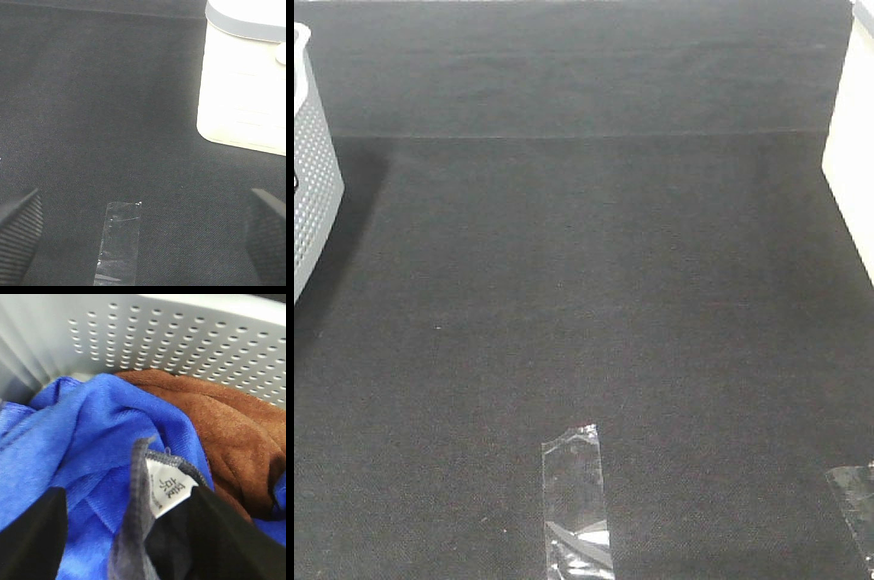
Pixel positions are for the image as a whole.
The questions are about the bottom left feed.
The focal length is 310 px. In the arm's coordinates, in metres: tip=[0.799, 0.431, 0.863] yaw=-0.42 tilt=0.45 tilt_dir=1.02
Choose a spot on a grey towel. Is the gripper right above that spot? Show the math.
Grey towel: pixel (127, 530)
Spot straight below the gripper: (124, 503)
Offset right in the picture: about 0.002 m
Offset up in the picture: about -0.011 m
Picture right, in the arm's axes = (cos(yaw), sin(yaw)) = (cos(-0.42), sin(-0.42)) = (0.913, -0.408)
Picture up, in the arm's axes = (-sin(yaw), cos(yaw)) = (0.408, 0.913)
Move = offset right * picture right + offset up * picture up = 0.002 * (0.913, -0.408) + (-0.011) * (0.408, 0.913) = (-0.003, -0.011) m
Goal = tip + move = (0.799, 0.431) + (-0.003, -0.011) = (0.796, 0.420) m
Length of the move = sqrt((-0.003)^2 + (-0.011)^2) = 0.011 m
Lined up (within 0.02 m)? 0.011 < 0.02, so yes
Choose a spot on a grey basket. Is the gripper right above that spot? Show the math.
Grey basket: pixel (211, 345)
Spot straight below the gripper: (124, 503)
Offset right in the picture: about 0.047 m
Offset up in the picture: about 0.080 m
Picture right, in the arm's axes = (cos(yaw), sin(yaw)) = (cos(-0.42), sin(-0.42)) = (0.913, -0.408)
Picture up, in the arm's axes = (-sin(yaw), cos(yaw)) = (0.408, 0.913)
Move = offset right * picture right + offset up * picture up = 0.047 * (0.913, -0.408) + 0.080 * (0.408, 0.913) = (0.076, 0.054) m
Goal = tip + move = (0.799, 0.431) + (0.076, 0.054) = (0.875, 0.485) m
Length of the move = sqrt(0.076^2 + 0.054^2) = 0.093 m
Lined up (within 0.02 m)? 0.093 >= 0.02, so no
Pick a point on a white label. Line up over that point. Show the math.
White label: pixel (168, 487)
Spot straight below the gripper: (124, 503)
Offset right in the picture: about 0.022 m
Offset up in the picture: about 0.005 m
Picture right, in the arm's axes = (cos(yaw), sin(yaw)) = (cos(-0.42), sin(-0.42)) = (0.913, -0.408)
Picture up, in the arm's axes = (-sin(yaw), cos(yaw)) = (0.408, 0.913)
Move = offset right * picture right + offset up * picture up = 0.022 * (0.913, -0.408) + 0.005 * (0.408, 0.913) = (0.022, -0.004) m
Goal = tip + move = (0.799, 0.431) + (0.022, -0.004) = (0.821, 0.427) m
Length of the move = sqrt(0.022^2 + (-0.004)^2) = 0.022 m
Lined up before moving (within 0.02 m)? 0.022 >= 0.02, so no
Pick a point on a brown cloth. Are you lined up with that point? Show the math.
Brown cloth: pixel (229, 428)
Spot straight below the gripper: (124, 503)
Offset right in the picture: about 0.079 m
Offset up in the picture: about 0.040 m
Picture right, in the arm's axes = (cos(yaw), sin(yaw)) = (cos(-0.42), sin(-0.42)) = (0.913, -0.408)
Picture up, in the arm's axes = (-sin(yaw), cos(yaw)) = (0.408, 0.913)
Move = offset right * picture right + offset up * picture up = 0.079 * (0.913, -0.408) + 0.040 * (0.408, 0.913) = (0.088, 0.004) m
Goal = tip + move = (0.799, 0.431) + (0.088, 0.004) = (0.887, 0.435) m
Length of the move = sqrt(0.088^2 + 0.004^2) = 0.088 m
Lined up (within 0.02 m)? 0.088 >= 0.02, so no
